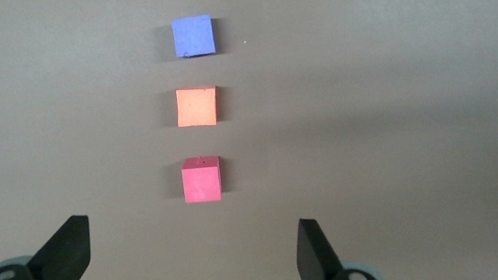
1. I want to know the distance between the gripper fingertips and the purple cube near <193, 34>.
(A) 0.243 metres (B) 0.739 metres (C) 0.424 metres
C
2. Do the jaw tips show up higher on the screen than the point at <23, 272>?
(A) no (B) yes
B
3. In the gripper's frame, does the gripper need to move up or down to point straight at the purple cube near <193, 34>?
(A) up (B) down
A
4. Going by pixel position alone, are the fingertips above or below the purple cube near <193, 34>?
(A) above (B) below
B
